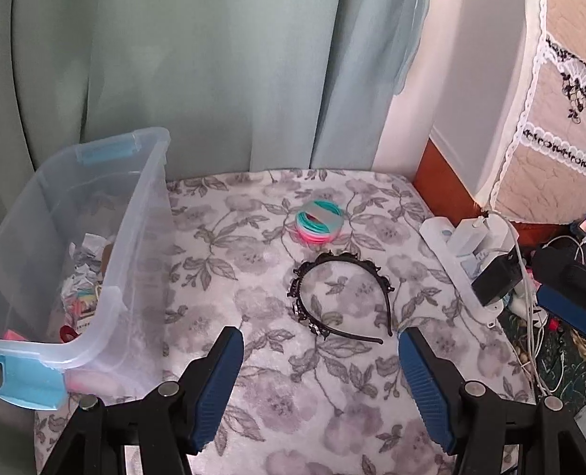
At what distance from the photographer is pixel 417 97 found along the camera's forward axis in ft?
1.493

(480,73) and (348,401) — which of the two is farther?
(480,73)

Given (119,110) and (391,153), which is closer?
(119,110)

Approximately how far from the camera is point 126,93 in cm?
32.3

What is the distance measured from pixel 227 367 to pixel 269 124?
0.406 metres

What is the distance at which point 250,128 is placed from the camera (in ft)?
1.444

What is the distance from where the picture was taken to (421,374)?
0.084 meters

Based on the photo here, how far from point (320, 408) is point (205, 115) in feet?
1.373

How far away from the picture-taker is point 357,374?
0.917ft

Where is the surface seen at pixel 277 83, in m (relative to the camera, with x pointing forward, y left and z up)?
(0.375, 0.026, 0.221)

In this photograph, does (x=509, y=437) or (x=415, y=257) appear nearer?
(x=509, y=437)

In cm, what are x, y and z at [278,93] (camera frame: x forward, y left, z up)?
(38.9, 2.5, 21.2)

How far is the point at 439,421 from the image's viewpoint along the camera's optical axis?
6.3 centimetres

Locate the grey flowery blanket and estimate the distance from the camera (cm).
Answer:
[311,413], 25.0 cm

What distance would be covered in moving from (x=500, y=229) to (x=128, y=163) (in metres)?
0.531

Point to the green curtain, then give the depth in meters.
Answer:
(225, 50), 0.325 meters

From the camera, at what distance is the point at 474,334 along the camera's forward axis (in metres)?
0.308

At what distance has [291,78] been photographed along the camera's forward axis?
370mm

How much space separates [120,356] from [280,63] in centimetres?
38.6
